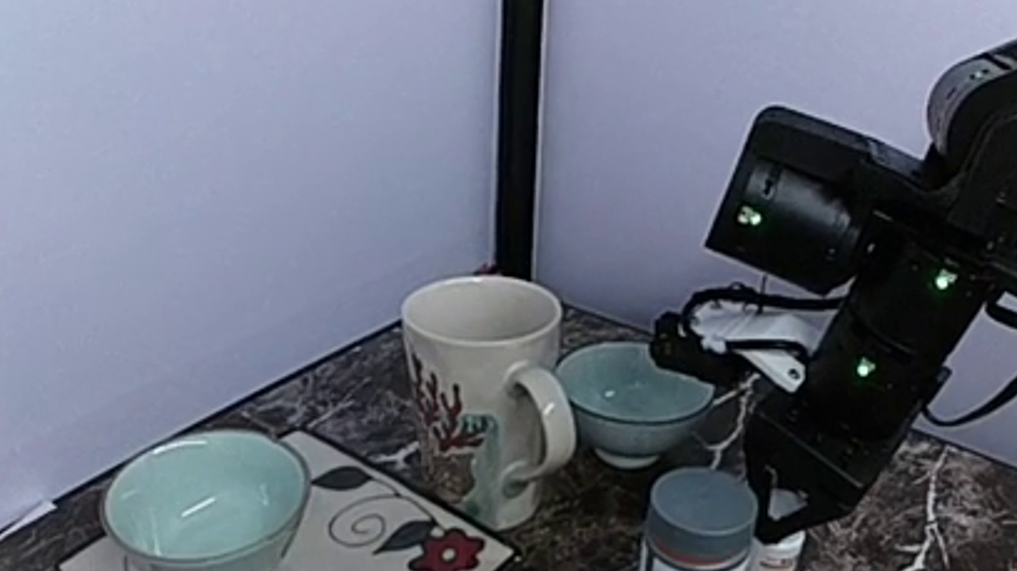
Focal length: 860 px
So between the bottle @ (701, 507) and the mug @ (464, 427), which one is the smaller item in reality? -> the bottle
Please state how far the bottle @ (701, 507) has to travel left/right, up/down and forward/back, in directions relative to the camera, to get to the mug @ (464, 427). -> 12.2 cm left; 3.4 cm up; 9.2 cm forward
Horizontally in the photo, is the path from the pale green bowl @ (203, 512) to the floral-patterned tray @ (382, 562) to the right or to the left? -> right
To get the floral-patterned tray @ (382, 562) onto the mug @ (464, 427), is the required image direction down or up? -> up
